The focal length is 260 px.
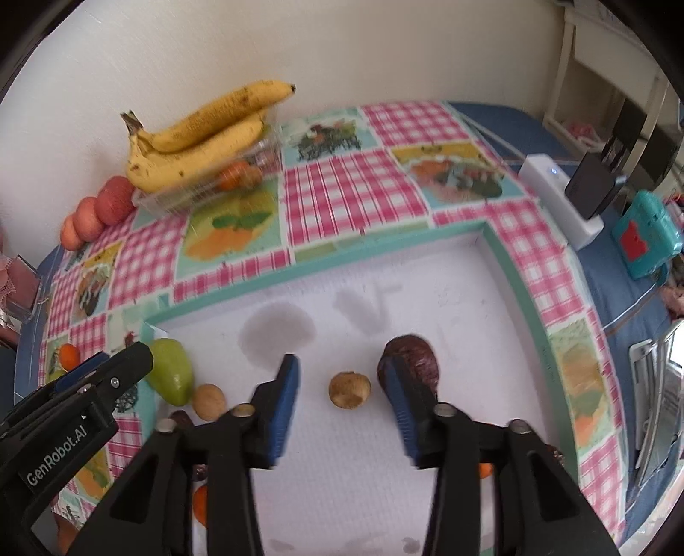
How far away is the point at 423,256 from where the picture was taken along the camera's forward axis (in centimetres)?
19.1

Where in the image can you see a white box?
(560, 201)

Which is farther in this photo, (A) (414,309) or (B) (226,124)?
(B) (226,124)

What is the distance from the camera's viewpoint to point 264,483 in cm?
14.0

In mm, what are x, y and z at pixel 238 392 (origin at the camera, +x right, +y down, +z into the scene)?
(-73, 70, 169)

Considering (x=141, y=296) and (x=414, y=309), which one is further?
(x=141, y=296)

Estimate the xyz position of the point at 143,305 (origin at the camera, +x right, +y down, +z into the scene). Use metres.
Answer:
(-0.203, 0.011, 0.214)

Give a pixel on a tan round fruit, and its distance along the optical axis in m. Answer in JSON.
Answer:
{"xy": [208, 402], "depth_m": 0.149}

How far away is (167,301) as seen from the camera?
0.21 metres

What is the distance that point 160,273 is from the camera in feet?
0.74

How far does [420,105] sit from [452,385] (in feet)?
1.22

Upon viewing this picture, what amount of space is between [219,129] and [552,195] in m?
0.36

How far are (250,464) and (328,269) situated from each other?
13.9 centimetres

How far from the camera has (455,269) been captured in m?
0.18

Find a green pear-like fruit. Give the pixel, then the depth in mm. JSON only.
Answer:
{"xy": [171, 372], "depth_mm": 151}

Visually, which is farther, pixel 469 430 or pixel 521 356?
pixel 521 356

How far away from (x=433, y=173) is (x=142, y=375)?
28.6 cm

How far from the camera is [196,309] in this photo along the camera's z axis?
0.600 feet

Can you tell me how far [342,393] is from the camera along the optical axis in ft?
0.47

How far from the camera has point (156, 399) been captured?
161 millimetres
